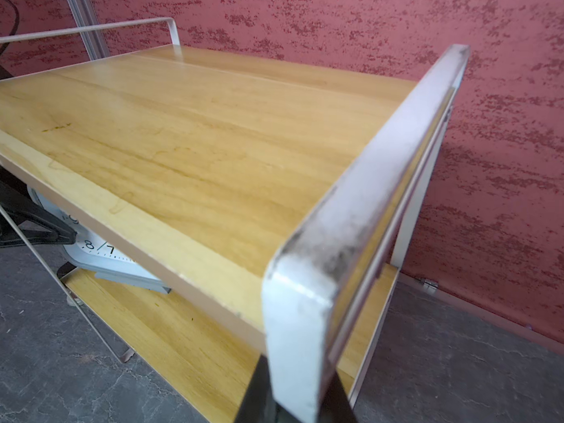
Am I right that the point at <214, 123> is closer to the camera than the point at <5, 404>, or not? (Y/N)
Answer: Y
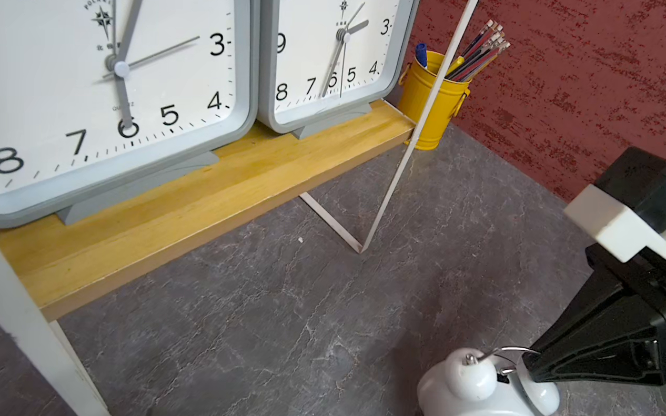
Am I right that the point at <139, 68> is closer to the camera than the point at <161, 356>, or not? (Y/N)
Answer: Y
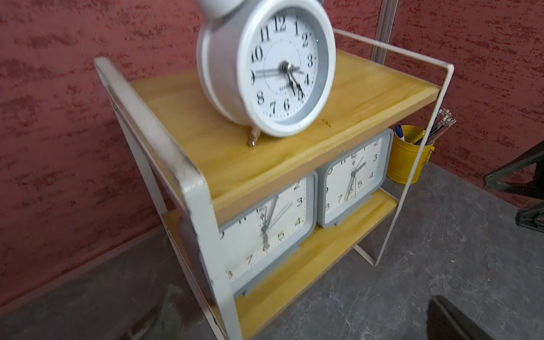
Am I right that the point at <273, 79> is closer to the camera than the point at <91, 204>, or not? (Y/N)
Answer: Y
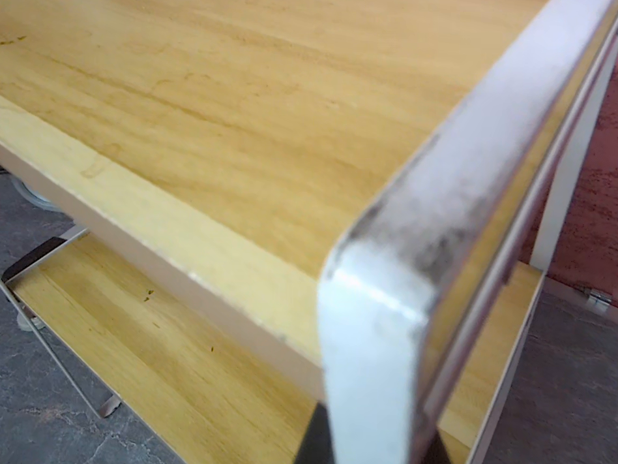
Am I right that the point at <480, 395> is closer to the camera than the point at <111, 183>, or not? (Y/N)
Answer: N
